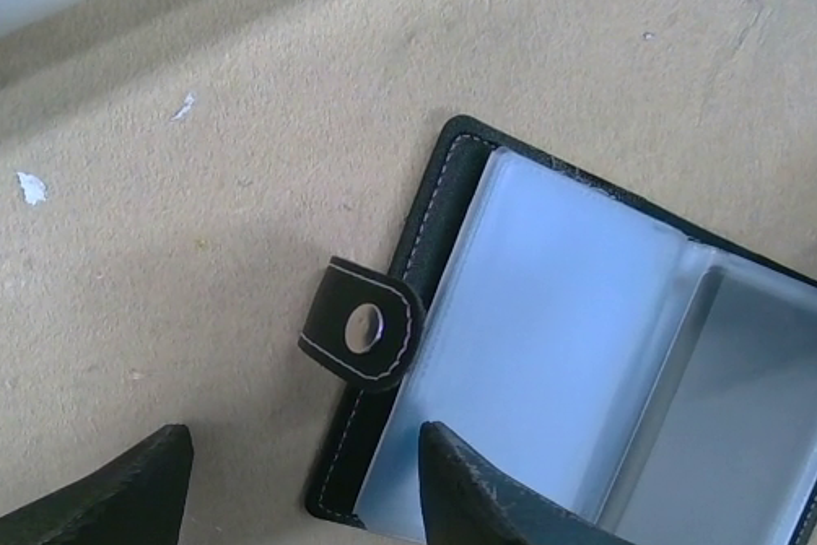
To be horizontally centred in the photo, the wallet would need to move left.
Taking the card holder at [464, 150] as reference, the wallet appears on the right side in the photo.
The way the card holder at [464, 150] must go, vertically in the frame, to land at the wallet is down.
